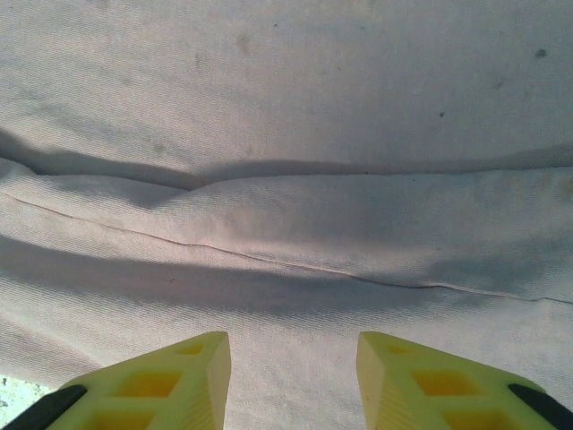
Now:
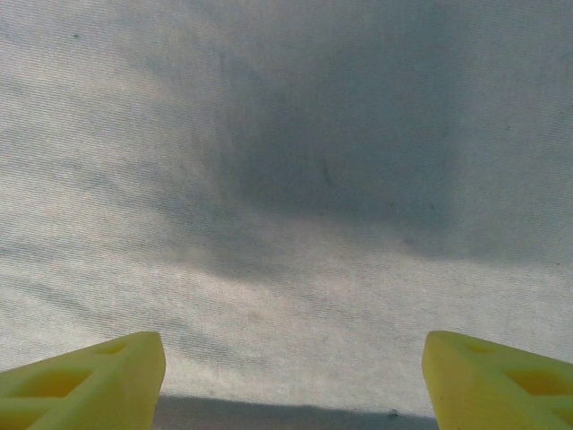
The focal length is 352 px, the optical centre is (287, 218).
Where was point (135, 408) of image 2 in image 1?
on the gripper
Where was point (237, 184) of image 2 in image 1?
[373, 227]
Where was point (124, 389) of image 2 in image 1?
on the gripper
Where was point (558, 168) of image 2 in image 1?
out of view
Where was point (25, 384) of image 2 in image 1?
on the gripper
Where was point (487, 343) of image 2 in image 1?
on the gripper
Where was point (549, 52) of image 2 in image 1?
out of view
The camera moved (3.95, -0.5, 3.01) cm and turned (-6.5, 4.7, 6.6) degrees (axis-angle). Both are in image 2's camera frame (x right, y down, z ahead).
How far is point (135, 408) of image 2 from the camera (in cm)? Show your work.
Same point in image 1: it moves with the camera, so can't triangulate
Estimated depth ≈ 7.9 cm
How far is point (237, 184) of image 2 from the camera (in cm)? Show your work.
Same point in image 1: (373, 227)
Lens distortion: small
With the camera's turn undone = (373, 227) rotated by (6.5, -4.7, -6.6) degrees = (341, 179)
Disparity in x = 341 − 237 = 104 px
Pixels from centre = 341 − 287 = 54 px
Depth = (focal length × move right − pixels from centre × move ahead) ÷ disparity = (352 × 3.95 − 54 × 3.01) ÷ 104 = (1390.4 − 162.54) ÷ 104 = 1227.86 ÷ 104 = 11.8 cm
